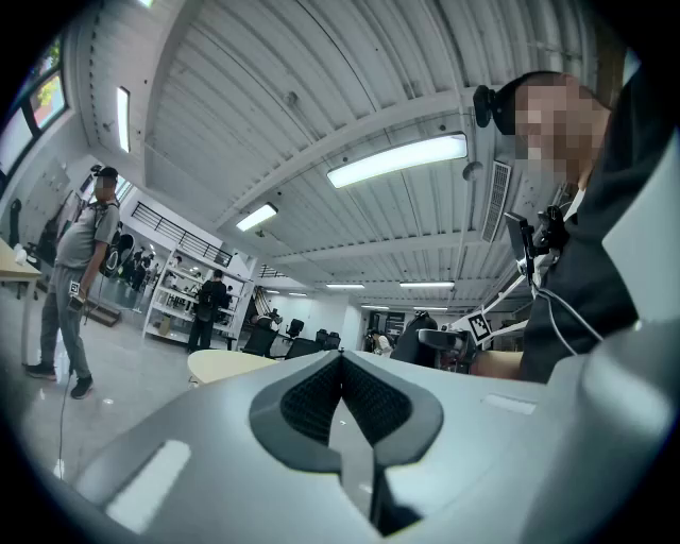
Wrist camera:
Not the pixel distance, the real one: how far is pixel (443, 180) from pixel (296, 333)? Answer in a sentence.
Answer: The distance of pixel (443, 180) from pixel (296, 333) is about 663 centimetres.
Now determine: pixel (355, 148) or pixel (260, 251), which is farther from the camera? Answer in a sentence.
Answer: Between pixel (355, 148) and pixel (260, 251), the more distant from the lens is pixel (260, 251).
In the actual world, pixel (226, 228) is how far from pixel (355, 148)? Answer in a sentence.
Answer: The vector from pixel (226, 228) to pixel (355, 148) has a length of 370 centimetres.
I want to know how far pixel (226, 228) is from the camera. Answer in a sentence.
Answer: By my estimate, pixel (226, 228) is 351 centimetres from the camera.
